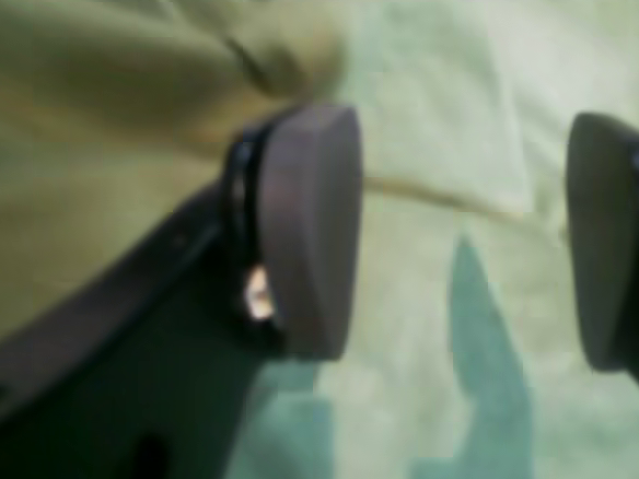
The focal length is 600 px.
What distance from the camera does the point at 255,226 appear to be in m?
0.088

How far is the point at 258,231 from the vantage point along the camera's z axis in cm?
8.8

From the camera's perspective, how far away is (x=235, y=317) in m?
0.092

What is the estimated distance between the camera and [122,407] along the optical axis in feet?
0.234

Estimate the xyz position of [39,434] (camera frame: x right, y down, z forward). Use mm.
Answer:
(-24, 17, 62)

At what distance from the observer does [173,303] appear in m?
0.078

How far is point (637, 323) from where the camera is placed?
8.0 centimetres

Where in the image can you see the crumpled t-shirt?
[82, 88]

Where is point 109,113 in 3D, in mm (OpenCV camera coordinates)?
(-62, -39, 199)

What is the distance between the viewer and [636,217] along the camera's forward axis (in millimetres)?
77

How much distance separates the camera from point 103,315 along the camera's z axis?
0.074 meters
